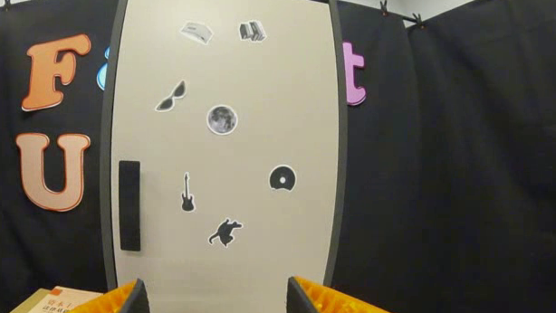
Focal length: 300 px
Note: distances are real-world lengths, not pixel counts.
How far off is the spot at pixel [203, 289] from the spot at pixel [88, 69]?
85.2 cm
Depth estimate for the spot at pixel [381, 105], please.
98.8 cm
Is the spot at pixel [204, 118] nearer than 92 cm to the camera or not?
yes
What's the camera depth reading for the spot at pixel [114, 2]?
80.5 cm
